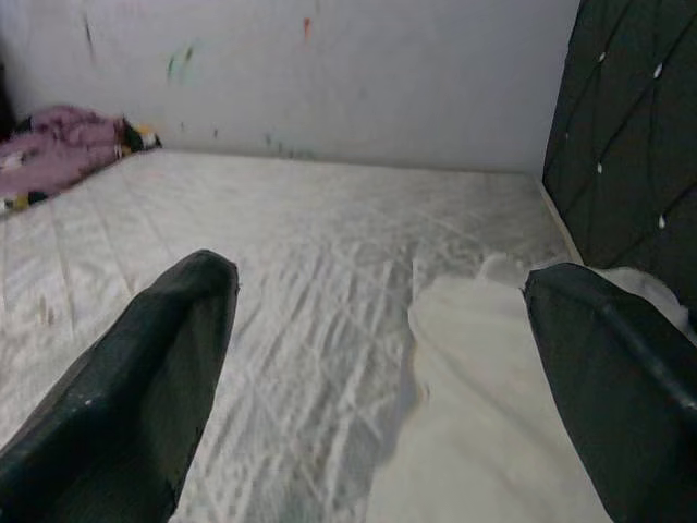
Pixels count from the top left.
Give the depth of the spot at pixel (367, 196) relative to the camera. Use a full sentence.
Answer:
From where the picture was taken, the spot at pixel (367, 196) is about 116.4 cm away.
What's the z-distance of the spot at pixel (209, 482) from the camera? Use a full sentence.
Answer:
The spot at pixel (209, 482) sits 47.8 cm from the camera.
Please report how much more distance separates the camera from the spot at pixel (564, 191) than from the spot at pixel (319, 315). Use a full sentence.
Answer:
Subtracting the depth of the spot at pixel (319, 315) from that of the spot at pixel (564, 191) gives 29.3 cm.
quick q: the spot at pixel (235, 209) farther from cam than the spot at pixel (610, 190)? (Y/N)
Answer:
Y
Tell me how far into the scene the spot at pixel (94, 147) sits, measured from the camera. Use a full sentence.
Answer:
From the viewpoint of this photo, the spot at pixel (94, 147) is 142.9 cm away.
